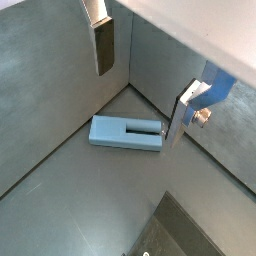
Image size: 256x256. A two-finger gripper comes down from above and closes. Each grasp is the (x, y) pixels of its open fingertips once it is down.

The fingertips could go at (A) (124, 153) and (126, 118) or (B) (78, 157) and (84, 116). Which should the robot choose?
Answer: A

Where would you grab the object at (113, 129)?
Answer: [[129, 158], [131, 115]]

